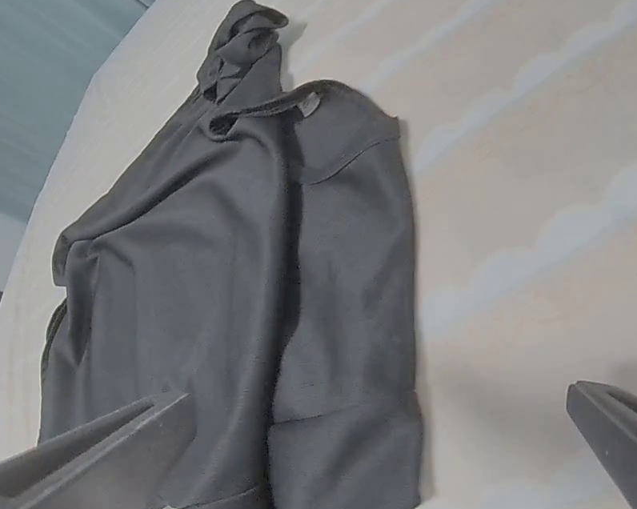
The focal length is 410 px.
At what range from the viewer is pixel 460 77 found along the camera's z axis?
19.0 cm

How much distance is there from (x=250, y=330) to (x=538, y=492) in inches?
5.78

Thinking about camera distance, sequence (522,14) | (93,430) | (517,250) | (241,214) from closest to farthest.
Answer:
(93,430)
(517,250)
(522,14)
(241,214)

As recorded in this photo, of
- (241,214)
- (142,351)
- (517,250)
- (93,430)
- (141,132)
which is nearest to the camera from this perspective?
(93,430)

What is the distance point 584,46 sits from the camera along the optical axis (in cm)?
14.4

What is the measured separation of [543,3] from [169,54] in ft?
2.034

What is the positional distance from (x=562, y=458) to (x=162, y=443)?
114mm

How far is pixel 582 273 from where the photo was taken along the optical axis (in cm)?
12.3

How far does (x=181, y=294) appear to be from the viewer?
0.960ft

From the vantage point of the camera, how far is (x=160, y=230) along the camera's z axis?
35.5 centimetres

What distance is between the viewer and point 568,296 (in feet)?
0.409

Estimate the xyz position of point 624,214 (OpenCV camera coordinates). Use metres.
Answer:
(0.103, -0.010, 0.117)

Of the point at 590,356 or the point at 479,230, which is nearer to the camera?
the point at 590,356

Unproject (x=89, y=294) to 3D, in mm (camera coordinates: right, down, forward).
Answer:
(-243, 47, 420)

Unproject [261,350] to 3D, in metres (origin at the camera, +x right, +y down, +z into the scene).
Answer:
(-0.028, 0.046, 0.201)

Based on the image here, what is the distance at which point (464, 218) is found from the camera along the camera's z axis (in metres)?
0.164

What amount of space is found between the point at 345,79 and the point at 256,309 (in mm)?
156

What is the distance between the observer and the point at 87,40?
58.48 inches

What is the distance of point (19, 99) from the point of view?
1.648m

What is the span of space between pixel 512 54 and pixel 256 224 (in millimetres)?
174

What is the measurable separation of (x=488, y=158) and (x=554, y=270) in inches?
2.32

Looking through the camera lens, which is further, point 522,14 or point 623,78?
point 522,14

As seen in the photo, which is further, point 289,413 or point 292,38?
point 292,38
